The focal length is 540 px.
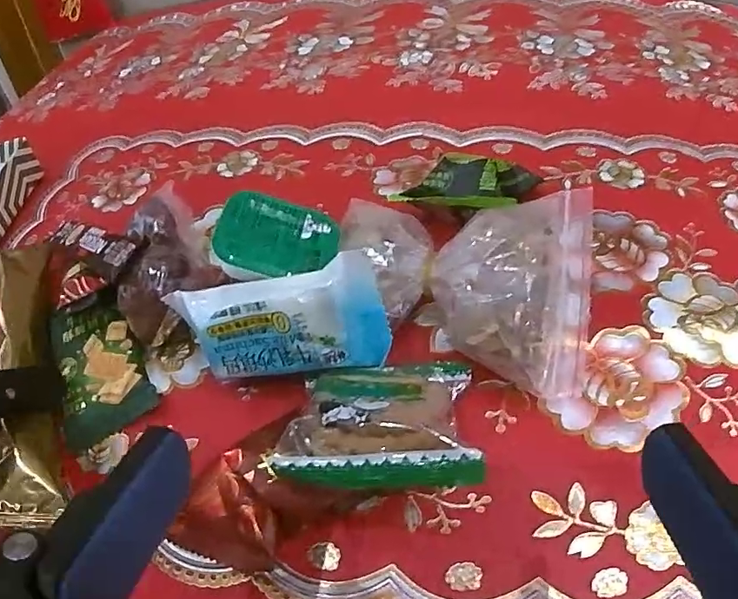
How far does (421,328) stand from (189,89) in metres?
0.32

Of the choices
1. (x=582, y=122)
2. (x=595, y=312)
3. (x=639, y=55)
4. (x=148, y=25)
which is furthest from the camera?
(x=148, y=25)

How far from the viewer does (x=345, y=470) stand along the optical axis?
15.6 centimetres

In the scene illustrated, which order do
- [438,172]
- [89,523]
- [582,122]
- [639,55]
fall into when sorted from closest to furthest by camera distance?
1. [89,523]
2. [438,172]
3. [582,122]
4. [639,55]

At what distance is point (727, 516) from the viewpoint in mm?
69

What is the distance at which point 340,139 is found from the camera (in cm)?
33.3

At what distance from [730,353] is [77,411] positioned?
0.29 metres

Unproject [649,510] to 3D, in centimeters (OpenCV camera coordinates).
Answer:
(10.0, 7.8, 16.4)

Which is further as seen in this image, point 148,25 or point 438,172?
point 148,25

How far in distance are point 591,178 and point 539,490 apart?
18.0 cm

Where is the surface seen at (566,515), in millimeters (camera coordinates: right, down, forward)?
(69, 78, 171)

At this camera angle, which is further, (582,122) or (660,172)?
(582,122)

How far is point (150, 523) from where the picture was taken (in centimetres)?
9.1

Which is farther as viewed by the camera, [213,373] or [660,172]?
[660,172]

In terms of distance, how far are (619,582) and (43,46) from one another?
949mm

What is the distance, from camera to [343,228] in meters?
0.24

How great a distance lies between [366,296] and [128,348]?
12.5 cm

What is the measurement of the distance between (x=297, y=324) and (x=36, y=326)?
15.6 cm

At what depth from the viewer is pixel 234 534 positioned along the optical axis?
0.513 ft

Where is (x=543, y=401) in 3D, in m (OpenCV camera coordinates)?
(0.068, 0.041, 0.201)

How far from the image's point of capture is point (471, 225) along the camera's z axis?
0.21 meters

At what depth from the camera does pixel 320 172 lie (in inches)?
12.35

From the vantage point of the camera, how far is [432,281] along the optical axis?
0.21 metres
